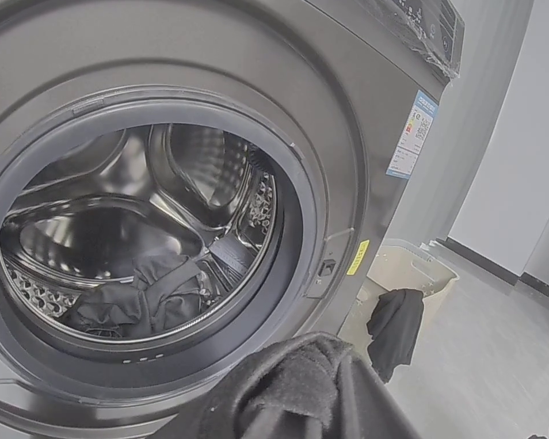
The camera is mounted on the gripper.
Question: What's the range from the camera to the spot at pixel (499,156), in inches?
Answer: 75.5 in.

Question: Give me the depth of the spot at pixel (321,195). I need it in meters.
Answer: 0.313 m.

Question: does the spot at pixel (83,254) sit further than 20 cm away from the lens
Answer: Yes.

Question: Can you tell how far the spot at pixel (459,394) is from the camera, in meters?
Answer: 0.793 m.

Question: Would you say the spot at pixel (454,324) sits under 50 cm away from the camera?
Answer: No.

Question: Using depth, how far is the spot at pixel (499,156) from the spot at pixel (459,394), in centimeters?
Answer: 196.1 cm.

